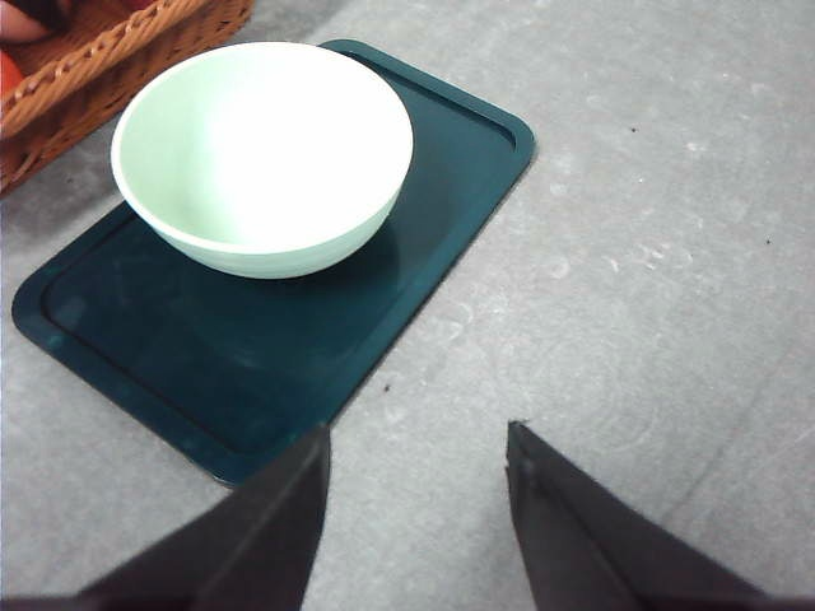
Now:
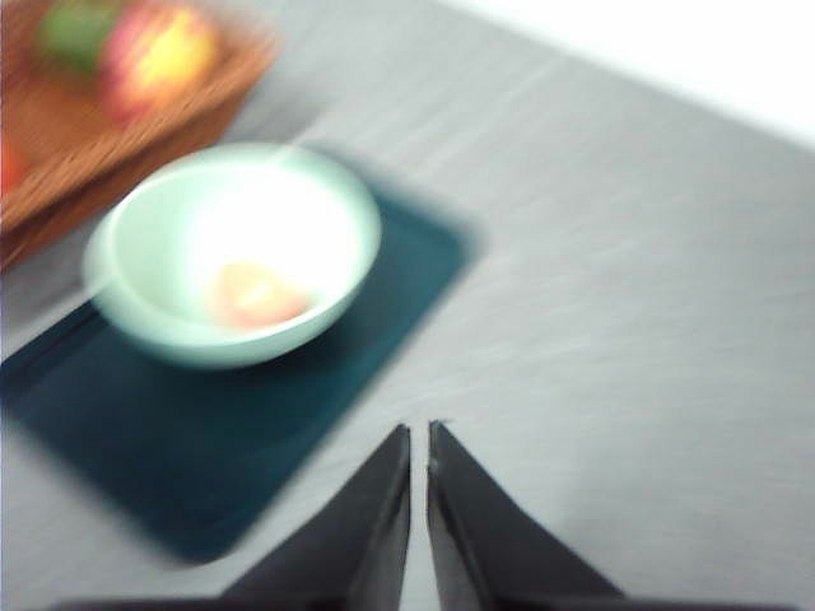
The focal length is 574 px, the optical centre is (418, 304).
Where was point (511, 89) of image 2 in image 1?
out of view
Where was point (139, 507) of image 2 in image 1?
[199, 429]
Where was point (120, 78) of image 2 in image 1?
out of view
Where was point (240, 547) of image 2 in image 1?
hidden
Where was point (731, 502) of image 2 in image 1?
out of view
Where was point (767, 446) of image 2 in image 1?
out of view
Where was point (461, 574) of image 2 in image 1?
on the gripper
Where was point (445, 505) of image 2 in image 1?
on the gripper
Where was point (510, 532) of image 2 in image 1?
on the gripper
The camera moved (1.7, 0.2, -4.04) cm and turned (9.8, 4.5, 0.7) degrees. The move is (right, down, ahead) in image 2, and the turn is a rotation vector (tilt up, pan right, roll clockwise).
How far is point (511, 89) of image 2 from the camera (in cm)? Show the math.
In image 1: out of view, so can't triangulate
Depth by eye: about 57.6 cm
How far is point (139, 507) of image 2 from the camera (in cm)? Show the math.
In image 1: (199, 429)
Lens distortion: small
With the camera's turn undone = (199, 429) rotated by (-9.8, -4.5, -0.7) degrees = (134, 547)
Shift in y = 547 - 507 = 40 px
Pixels from centre = 547 - 304 = 243 px
Depth = (focal length * move down - pixels from centre * move ahead) / shift = (574 * 0.2 - 243 * (-4.04)) / 40 = (114.8 - (-981.72)) / 40 = 1096.52 / 40 = 27.4 cm
